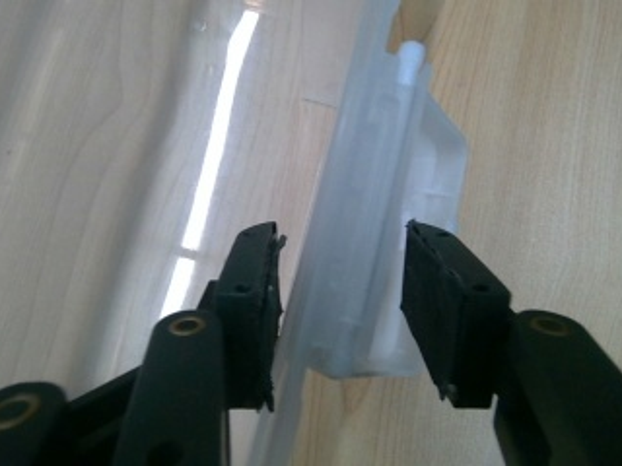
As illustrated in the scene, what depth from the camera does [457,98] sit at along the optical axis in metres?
0.181

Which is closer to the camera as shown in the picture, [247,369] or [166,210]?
[247,369]

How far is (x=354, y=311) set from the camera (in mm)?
75

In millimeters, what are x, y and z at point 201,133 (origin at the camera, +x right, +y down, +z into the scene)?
(-46, -42, 174)

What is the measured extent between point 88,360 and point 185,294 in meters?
0.045

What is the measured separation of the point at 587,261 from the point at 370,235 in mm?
143

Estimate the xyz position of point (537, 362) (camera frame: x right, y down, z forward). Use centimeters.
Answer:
(3.3, 1.9, 6.2)

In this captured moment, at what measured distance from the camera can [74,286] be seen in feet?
0.534

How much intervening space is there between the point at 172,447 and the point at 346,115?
0.197ft

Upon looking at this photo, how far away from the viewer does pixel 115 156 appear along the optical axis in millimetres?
171

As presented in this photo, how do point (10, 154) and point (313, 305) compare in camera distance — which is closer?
point (313, 305)

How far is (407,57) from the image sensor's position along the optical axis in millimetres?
76

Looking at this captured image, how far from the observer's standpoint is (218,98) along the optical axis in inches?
6.94

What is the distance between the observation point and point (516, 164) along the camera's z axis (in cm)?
17.8

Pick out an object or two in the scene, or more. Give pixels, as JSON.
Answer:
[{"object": "latch", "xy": [389, 224]}]

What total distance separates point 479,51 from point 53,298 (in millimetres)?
205

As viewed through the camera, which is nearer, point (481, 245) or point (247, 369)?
point (247, 369)

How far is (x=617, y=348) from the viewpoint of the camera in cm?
16.9
